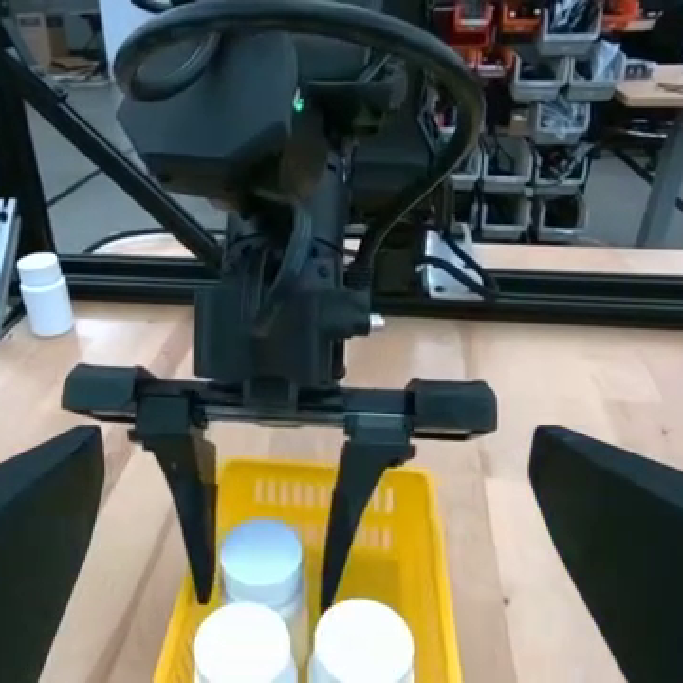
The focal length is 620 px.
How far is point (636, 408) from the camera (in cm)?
44.2
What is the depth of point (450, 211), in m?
0.56
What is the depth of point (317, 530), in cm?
33.3
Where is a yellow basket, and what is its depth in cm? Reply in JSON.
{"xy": [276, 490], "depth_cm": 32.7}
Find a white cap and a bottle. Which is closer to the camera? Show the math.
White cap: at (262, 549), depth ≈ 26.1 cm
Bottle: at (363, 653), depth ≈ 21.9 cm
Depths: 21.9 < 26.1
Closer: bottle
